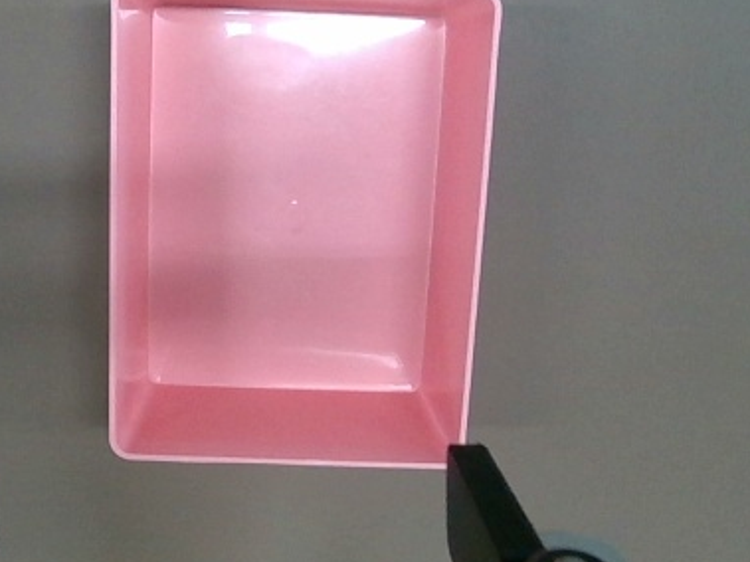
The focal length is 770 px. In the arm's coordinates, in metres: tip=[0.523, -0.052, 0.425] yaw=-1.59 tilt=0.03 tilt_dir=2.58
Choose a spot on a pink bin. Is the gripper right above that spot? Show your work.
Pink bin: pixel (303, 216)
Spot straight below the gripper: (261, 178)
Offset right in the picture ≈ 0.033 m
Offset up in the picture ≈ -0.030 m
Picture right, in the arm's axes = (cos(yaw), sin(yaw)) = (cos(-1.59), sin(-1.59)) = (-0.019, -1.000)
Picture up, in the arm's axes = (-sin(yaw), cos(yaw)) = (1.000, -0.019)
Move = offset right × picture right + offset up × picture up = 0.033 × (-0.019, -1.000) + (-0.030) × (1.000, -0.019) = (-0.031, -0.032) m
Target = tip + move = (0.523, -0.052) + (-0.031, -0.032) = (0.492, -0.084) m
Distance to move = √((-0.031)² + (-0.032)²) = 0.045 m
Lined up (within 0.02 m)? 0.045 ≥ 0.02, so no
